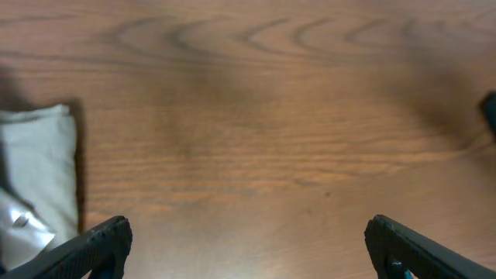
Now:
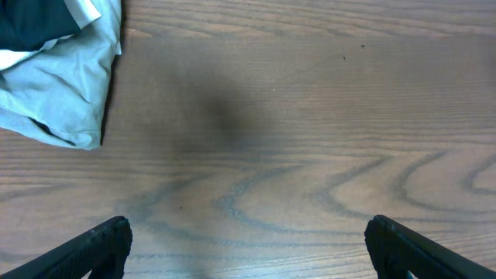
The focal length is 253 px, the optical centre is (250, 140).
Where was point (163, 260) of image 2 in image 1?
out of view
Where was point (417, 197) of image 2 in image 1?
out of view
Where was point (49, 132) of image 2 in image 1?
out of view
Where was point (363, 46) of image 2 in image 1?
[327, 195]
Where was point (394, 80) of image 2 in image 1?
[356, 228]
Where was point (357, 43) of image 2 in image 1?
[322, 192]
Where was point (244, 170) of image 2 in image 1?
out of view
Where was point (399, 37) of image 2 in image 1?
[361, 177]
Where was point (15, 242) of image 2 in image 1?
out of view
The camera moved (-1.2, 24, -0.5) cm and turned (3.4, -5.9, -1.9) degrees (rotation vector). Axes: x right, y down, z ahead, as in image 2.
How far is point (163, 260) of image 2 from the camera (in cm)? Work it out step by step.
Same point in image 1: out of view, so can't triangulate
Depth ≈ 24.6 cm
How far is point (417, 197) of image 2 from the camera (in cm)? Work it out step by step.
Same point in image 1: out of view, so can't triangulate
Depth ≈ 30.0 cm
